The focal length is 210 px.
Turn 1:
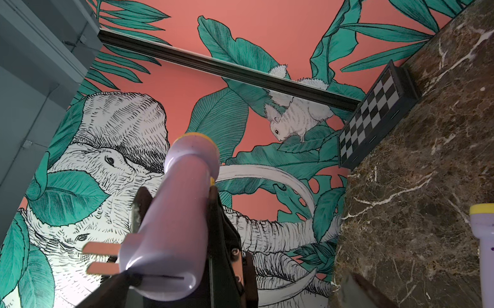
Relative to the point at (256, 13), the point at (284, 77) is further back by 0.177 m.
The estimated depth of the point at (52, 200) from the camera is 0.615 m.
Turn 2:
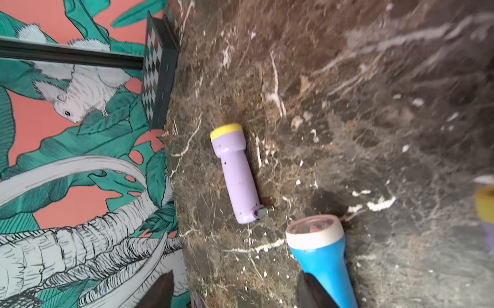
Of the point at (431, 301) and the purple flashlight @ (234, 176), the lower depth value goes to the point at (431, 301).
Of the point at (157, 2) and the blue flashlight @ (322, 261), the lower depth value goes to the blue flashlight @ (322, 261).
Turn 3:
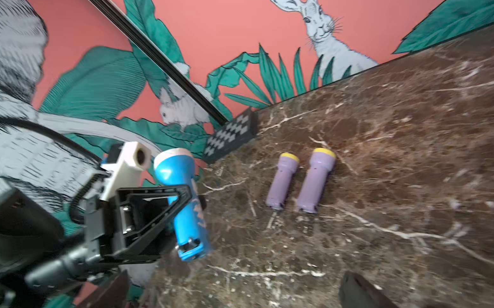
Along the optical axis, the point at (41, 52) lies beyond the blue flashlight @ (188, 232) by 0.382 m.
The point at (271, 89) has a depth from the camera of 0.758 m.
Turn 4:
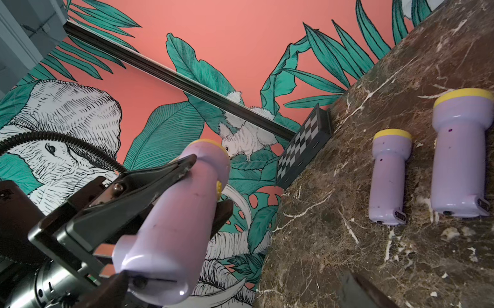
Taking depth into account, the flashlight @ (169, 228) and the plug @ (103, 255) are 0.063 m apart.
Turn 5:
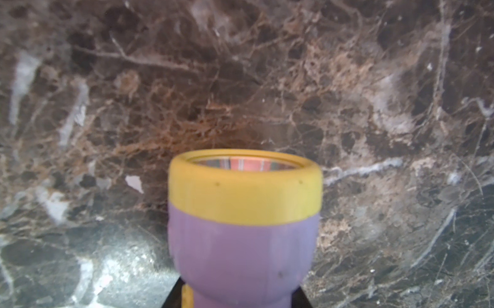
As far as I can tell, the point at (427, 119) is 0.115 m from the camera.
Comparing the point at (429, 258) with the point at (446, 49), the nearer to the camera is the point at (446, 49).
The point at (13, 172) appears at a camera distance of 0.073 m.
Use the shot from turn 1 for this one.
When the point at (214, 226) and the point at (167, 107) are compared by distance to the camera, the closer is the point at (214, 226).
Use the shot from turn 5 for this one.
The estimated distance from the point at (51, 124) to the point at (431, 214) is 0.193 m.
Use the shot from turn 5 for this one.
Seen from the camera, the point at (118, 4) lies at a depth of 0.071 m.
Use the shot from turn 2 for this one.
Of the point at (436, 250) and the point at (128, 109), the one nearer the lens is the point at (436, 250).
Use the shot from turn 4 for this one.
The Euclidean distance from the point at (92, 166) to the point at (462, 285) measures 0.808 m.
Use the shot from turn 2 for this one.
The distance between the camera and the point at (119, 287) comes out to 0.530 m.
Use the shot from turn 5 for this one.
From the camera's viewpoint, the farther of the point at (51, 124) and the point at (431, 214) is the point at (431, 214).
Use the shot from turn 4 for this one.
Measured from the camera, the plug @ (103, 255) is 0.125 m away.
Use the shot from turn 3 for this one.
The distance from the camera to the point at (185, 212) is 0.211 m.
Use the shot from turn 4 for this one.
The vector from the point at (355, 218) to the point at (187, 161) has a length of 0.331 m.
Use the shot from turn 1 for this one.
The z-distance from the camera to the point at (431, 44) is 0.464 m.
